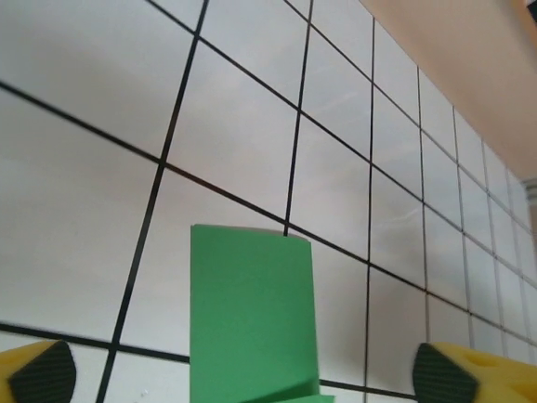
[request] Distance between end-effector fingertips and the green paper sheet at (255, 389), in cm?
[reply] 13.6 cm
